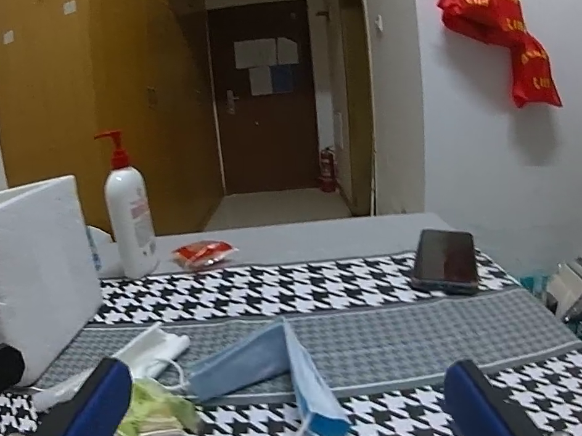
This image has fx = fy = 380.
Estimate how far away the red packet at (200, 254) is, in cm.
53.6
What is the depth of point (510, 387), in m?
0.239
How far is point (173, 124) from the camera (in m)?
2.390
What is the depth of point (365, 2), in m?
1.747
